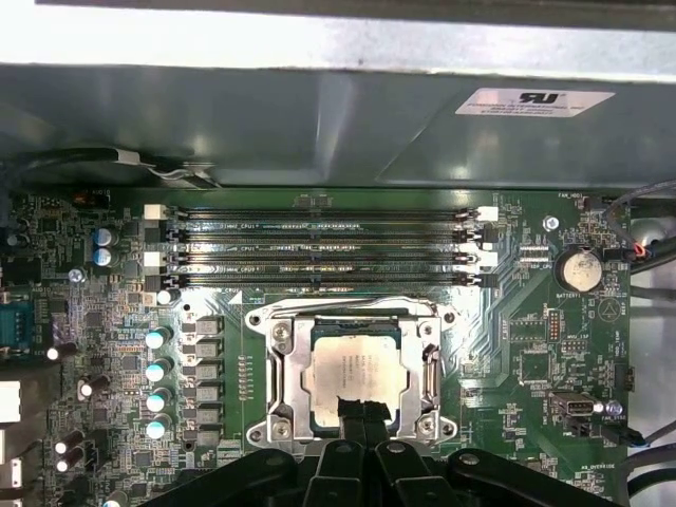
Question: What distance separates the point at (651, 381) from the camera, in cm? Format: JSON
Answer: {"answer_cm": 23.1}

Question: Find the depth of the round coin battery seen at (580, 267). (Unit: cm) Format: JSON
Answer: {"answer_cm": 20.6}

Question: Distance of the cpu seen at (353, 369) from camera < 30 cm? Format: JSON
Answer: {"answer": true}

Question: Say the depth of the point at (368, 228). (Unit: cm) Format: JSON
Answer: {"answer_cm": 20.2}

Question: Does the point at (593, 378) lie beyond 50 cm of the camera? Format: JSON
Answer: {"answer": false}

